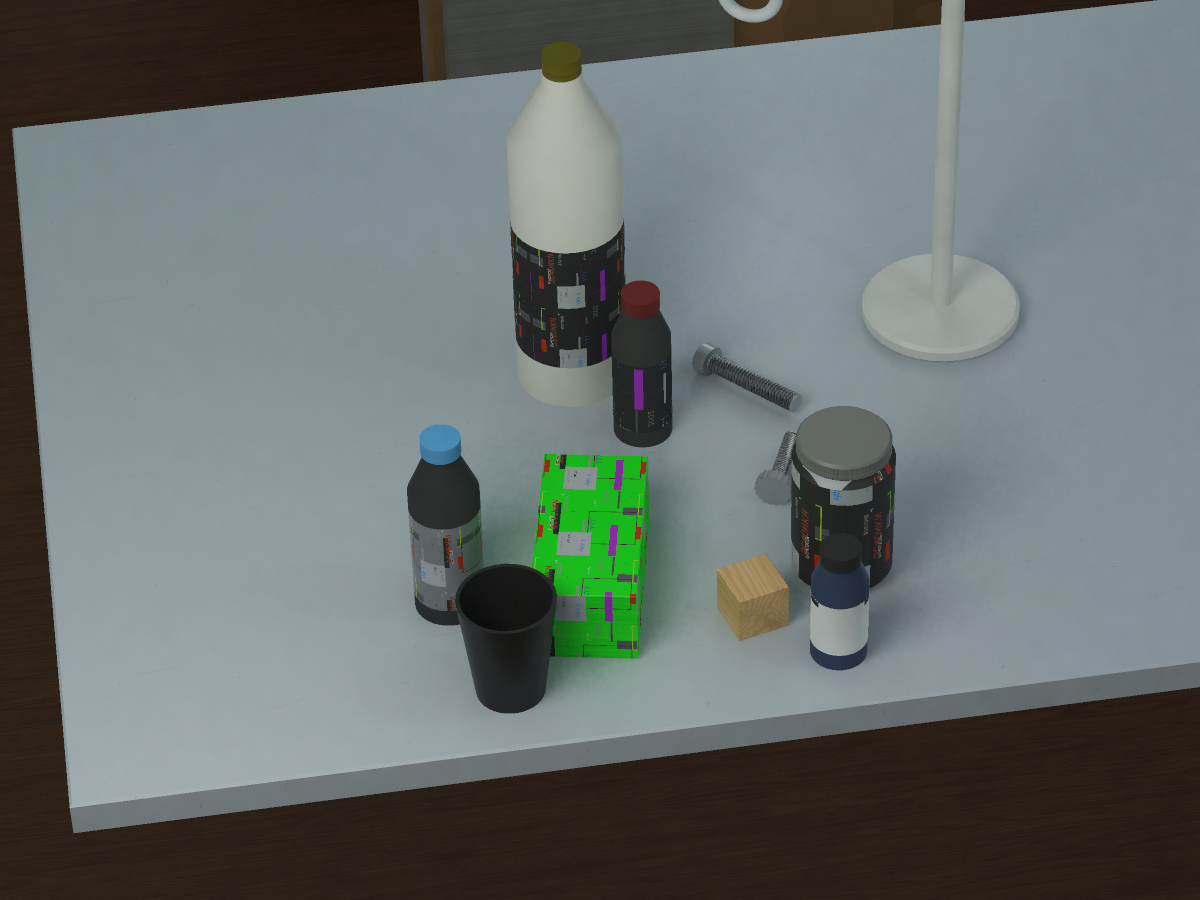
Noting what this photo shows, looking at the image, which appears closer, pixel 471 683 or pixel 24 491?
pixel 471 683

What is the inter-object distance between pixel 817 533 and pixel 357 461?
39.0 centimetres

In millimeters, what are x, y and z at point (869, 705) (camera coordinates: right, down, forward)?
(196, 186, 2979)

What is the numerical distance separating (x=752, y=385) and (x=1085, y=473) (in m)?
0.27

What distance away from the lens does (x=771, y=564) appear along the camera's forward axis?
3031mm

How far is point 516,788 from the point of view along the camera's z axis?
163.84 inches

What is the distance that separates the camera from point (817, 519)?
301.4 cm

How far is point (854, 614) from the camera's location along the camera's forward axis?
2968 mm

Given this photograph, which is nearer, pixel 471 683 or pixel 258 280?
pixel 471 683

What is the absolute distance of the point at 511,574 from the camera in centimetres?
296.5

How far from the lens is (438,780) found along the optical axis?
9.708ft

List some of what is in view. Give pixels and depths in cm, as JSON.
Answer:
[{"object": "bottle", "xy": [443, 524], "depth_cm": 298.0}]

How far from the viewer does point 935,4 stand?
15.287ft

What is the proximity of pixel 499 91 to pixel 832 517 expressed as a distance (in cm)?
70.1

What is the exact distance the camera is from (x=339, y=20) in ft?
16.99

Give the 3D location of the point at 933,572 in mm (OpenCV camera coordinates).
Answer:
(251, 92, 3079)

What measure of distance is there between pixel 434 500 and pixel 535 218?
0.876ft

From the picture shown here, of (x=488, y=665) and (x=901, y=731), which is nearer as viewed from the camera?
(x=488, y=665)
